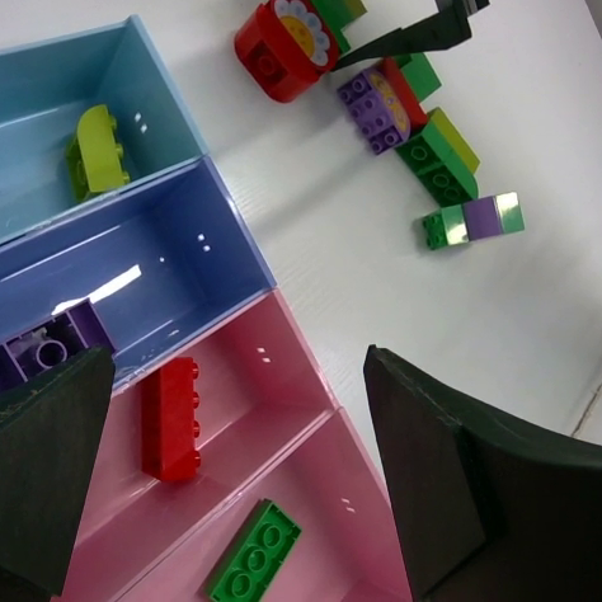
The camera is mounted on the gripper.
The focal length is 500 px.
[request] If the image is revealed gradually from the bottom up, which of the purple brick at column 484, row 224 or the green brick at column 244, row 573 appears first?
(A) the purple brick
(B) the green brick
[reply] (B) the green brick
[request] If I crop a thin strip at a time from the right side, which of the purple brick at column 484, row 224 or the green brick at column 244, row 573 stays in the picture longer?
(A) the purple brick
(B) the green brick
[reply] (B) the green brick
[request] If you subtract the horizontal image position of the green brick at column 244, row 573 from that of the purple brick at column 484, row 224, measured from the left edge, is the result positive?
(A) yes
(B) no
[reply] (A) yes
